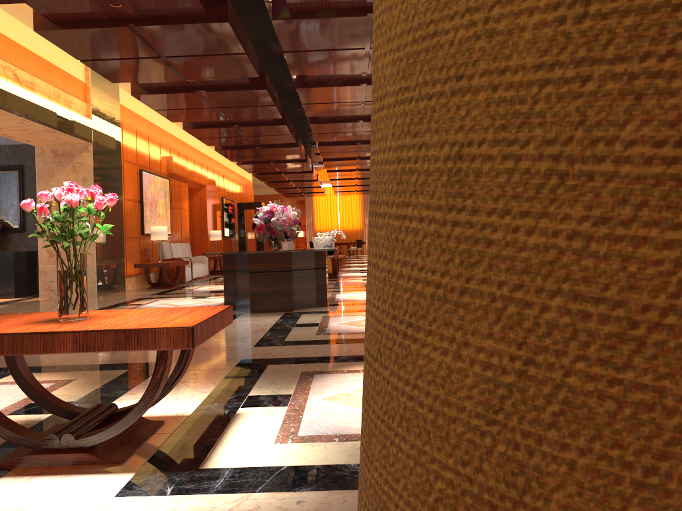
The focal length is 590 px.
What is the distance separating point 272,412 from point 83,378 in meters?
1.63

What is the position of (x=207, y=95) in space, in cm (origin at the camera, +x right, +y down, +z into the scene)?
(-217, -222, 960)

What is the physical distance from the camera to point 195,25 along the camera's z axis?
6.54m

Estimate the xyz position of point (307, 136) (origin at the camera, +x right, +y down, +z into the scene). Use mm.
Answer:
(-1060, -3004, 18604)

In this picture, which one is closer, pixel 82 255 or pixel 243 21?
pixel 82 255

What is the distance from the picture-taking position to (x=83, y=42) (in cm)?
693

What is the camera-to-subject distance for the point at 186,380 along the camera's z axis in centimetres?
365

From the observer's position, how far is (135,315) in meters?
2.60

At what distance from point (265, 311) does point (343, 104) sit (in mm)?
4828

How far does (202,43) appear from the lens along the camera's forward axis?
7.13m

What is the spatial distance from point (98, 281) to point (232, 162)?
13.6m

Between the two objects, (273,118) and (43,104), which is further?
(273,118)

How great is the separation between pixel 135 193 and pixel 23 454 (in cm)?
1103

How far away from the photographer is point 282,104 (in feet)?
46.6

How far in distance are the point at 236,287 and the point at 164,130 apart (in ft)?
28.9

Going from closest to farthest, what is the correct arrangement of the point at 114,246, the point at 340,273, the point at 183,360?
the point at 183,360 < the point at 114,246 < the point at 340,273

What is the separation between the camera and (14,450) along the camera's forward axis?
2.45 metres

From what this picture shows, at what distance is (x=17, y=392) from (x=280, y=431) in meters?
1.88

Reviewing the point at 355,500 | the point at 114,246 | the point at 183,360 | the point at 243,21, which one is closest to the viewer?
the point at 355,500

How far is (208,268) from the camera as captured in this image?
51.7 feet

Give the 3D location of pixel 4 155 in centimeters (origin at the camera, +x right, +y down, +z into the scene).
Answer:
(-665, -151, 1165)

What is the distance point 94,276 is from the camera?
10.5 metres

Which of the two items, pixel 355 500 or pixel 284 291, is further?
pixel 284 291
